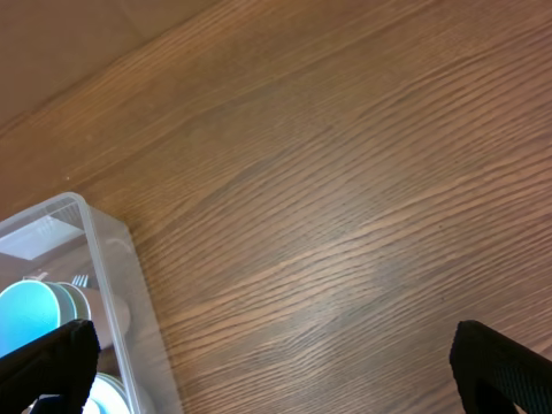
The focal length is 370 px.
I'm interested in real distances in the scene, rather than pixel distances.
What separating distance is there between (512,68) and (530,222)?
0.557 ft

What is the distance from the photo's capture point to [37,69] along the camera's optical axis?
0.492 m

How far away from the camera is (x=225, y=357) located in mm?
388

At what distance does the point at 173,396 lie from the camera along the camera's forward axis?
1.258ft

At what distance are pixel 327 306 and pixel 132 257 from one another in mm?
226

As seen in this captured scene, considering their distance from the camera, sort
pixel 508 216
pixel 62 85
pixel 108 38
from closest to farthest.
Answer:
1. pixel 508 216
2. pixel 108 38
3. pixel 62 85

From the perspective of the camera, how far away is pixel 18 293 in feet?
1.054

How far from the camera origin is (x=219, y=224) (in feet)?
1.410

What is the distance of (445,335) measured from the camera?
34.9cm

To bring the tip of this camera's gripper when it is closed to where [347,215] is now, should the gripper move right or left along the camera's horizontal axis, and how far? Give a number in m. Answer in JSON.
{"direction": "right", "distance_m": 0.079}

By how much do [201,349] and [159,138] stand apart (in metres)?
0.265

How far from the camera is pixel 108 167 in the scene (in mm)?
487

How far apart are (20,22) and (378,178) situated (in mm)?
455

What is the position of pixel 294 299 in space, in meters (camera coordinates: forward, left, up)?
(0.388, -0.020, -0.096)

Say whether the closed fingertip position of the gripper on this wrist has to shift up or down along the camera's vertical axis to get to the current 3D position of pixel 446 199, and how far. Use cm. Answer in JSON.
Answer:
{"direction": "up", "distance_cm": 4.2}

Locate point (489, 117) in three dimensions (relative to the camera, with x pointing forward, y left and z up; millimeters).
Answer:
(395, -225, 94)

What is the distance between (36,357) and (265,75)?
1.463 feet

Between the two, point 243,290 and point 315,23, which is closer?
point 243,290

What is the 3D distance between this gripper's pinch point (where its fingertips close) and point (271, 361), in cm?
30.6

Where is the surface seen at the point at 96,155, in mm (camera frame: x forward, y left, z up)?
(497, 243, 69)

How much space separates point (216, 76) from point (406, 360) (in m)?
0.397

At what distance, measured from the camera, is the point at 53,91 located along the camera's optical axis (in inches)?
20.93

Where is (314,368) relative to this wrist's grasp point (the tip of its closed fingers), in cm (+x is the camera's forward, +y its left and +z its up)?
(27.1, -4.0, -12.4)

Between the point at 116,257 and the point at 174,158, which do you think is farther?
the point at 174,158

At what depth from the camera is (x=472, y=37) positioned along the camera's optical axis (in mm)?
422

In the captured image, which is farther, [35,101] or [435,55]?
[35,101]

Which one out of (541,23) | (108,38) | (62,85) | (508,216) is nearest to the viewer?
(508,216)
